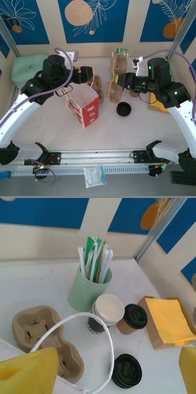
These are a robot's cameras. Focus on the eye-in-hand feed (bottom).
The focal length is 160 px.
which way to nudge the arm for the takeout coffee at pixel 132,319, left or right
right
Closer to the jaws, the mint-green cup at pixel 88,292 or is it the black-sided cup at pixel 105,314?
black-sided cup
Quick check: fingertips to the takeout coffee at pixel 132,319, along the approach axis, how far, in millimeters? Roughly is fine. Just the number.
347
